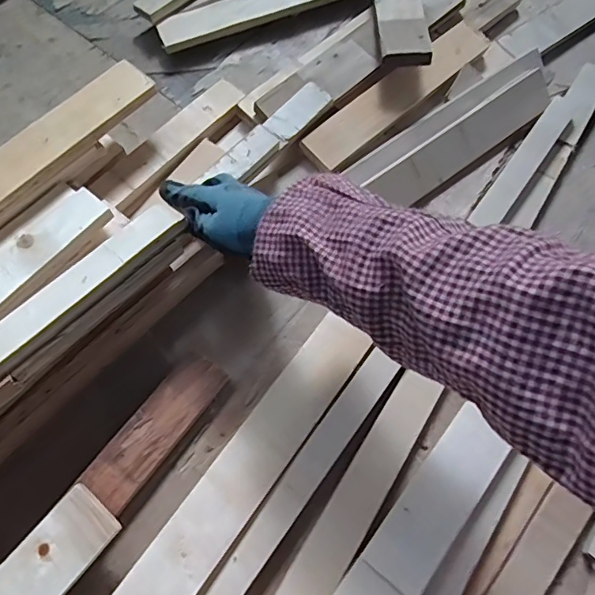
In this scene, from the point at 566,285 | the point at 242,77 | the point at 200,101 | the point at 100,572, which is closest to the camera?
the point at 566,285

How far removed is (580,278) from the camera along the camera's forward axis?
9.03 inches

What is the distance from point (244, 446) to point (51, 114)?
37.2cm

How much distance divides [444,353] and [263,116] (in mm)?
389

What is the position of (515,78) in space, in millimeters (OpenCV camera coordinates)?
(265, -268, 604)

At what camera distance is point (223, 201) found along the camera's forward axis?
40.9cm

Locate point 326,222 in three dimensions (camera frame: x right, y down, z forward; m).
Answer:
(0.019, -0.051, 0.337)

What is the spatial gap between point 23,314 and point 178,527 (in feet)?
0.71

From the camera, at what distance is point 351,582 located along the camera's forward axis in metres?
0.40

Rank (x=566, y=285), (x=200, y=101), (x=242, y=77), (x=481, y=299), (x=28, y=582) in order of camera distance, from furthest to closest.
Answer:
(x=242, y=77)
(x=200, y=101)
(x=28, y=582)
(x=481, y=299)
(x=566, y=285)

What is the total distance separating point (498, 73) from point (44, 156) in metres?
0.53

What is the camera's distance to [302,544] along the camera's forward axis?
1.487 ft

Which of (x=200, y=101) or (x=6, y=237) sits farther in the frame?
(x=200, y=101)

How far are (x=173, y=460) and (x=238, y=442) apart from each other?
0.07 metres

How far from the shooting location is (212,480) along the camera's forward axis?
1.474ft

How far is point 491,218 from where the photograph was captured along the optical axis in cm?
55.1

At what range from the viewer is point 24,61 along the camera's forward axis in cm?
62.3

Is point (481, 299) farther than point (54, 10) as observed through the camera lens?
No

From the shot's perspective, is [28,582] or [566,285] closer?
[566,285]

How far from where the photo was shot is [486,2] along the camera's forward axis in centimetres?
65.3

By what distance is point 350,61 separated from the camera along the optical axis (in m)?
0.58

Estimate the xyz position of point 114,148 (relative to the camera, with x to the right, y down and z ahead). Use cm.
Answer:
(-20.5, -16.7, 54.6)

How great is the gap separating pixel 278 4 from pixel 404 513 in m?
0.61
